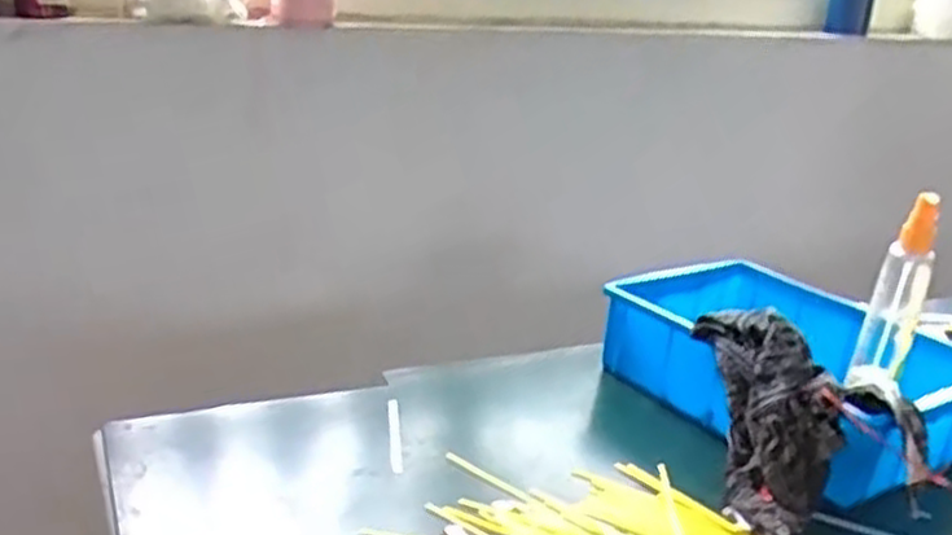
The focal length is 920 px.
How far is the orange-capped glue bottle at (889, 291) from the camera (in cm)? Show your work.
Endpoints: (932, 191), (871, 382)
True size ≈ 16.4 cm
Size in the image = √((932 − 871)² + (382 − 191)²) = 201 px
Distance = focal length × true size ÷ size in the image = 920 × 16.4 ÷ 201 = 75.1 cm
